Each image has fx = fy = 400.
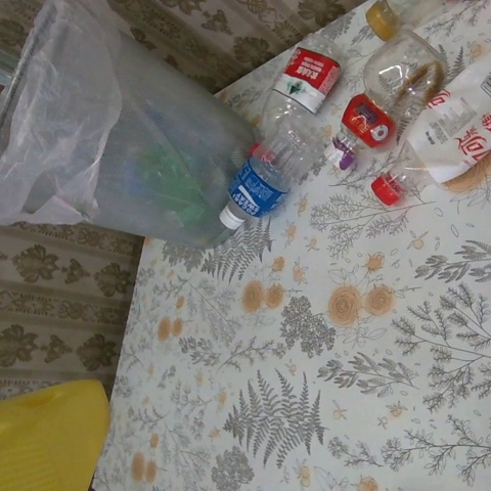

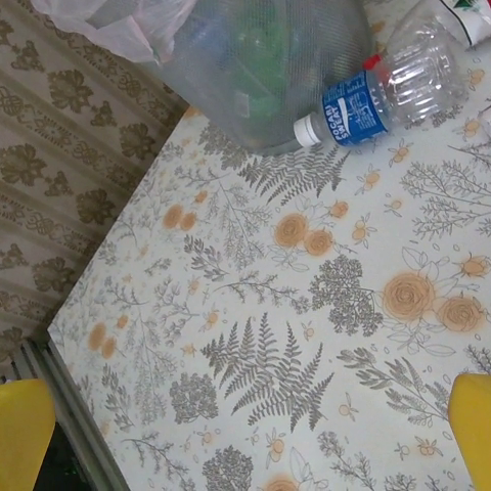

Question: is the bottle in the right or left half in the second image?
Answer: Right

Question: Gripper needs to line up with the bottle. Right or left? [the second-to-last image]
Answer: Right

